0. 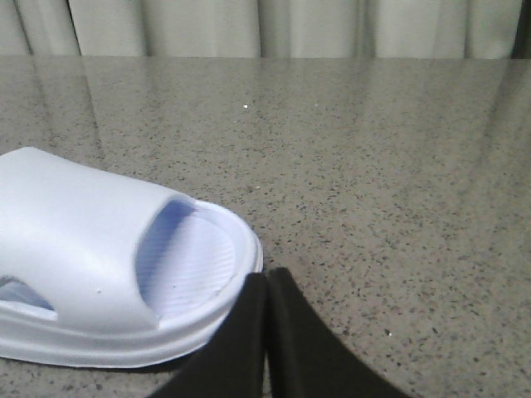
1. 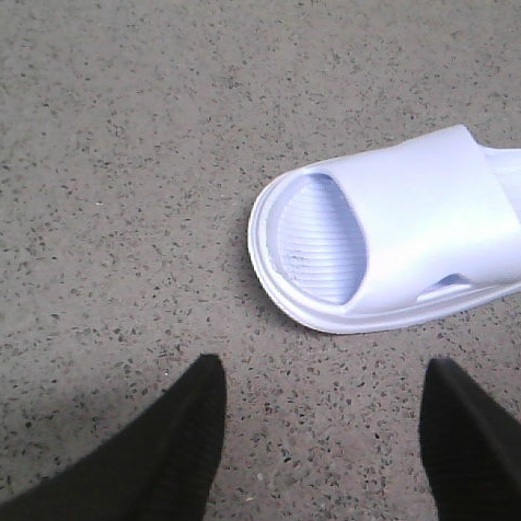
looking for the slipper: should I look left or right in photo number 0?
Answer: left
